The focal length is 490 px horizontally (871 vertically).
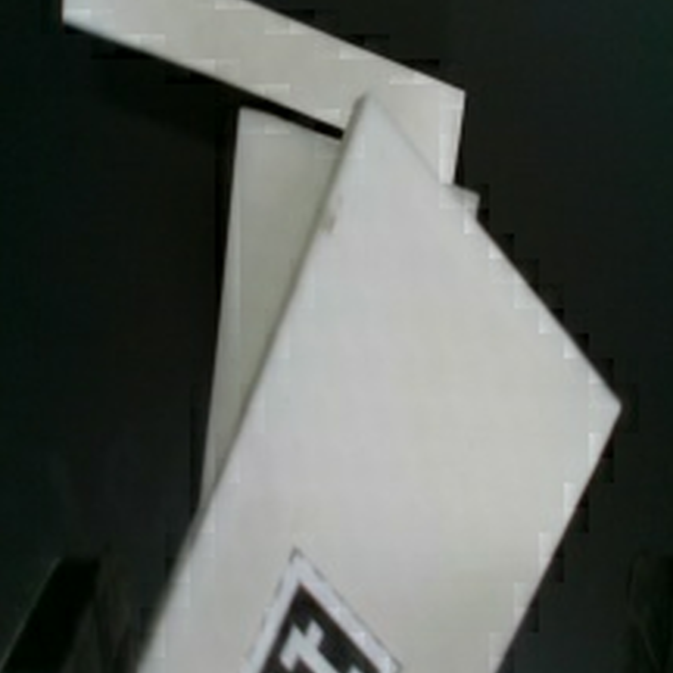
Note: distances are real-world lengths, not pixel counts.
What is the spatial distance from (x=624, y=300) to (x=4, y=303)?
0.309m

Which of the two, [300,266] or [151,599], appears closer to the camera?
[300,266]

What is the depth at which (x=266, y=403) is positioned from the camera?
89mm

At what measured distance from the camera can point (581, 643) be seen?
27.3 centimetres

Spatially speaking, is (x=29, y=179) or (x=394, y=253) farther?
(x=29, y=179)

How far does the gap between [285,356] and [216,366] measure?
3.9 centimetres

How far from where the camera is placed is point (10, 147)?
23.6 cm

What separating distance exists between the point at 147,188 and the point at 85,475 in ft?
0.301

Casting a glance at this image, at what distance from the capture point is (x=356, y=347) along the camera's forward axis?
0.290ft

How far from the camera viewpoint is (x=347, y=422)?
9.0 centimetres

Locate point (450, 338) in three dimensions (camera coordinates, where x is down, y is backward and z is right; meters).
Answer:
(0.000, -0.089, 0.021)

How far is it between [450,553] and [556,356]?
0.029m

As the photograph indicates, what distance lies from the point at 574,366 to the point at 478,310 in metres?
0.019

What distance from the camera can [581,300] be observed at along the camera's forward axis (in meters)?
0.248

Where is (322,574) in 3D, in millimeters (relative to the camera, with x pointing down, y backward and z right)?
(26, -94, -3)

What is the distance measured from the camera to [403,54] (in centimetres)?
22.9

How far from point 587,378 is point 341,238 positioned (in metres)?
0.048

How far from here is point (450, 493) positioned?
93mm

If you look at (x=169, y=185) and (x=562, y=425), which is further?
(x=169, y=185)

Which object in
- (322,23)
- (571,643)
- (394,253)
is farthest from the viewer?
(571,643)

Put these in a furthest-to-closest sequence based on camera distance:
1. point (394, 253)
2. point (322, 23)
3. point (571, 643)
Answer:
point (571, 643)
point (322, 23)
point (394, 253)

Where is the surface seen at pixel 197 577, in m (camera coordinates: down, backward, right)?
(0.026, -0.094, -0.026)

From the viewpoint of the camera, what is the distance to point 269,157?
0.373 ft
